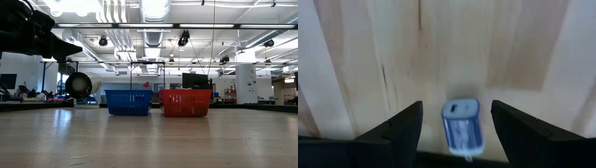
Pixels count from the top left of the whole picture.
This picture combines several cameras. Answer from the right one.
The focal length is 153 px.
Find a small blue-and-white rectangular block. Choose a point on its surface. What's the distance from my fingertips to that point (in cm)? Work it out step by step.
Where the fingertips would meet: at (460, 108), depth ≈ 10.9 cm
Small blue-and-white rectangular block: at (462, 125), depth ≈ 12.9 cm
Ahead = object depth - fingertip depth = 12.9 - 10.9 = 2.0 cm
Right of the fingertips ≈ 0.3 cm
Down from the fingertips ≈ 1.8 cm
Distance = sqrt(ahead^2 + right^2 + down^2) = sqrt(2.0^2 + 0.3^2 + 1.8^2) = 2.7 cm
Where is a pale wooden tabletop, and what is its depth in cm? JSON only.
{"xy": [521, 42], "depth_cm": 12.0}
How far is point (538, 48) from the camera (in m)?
0.120
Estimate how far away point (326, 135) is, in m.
0.213
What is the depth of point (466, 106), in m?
0.137
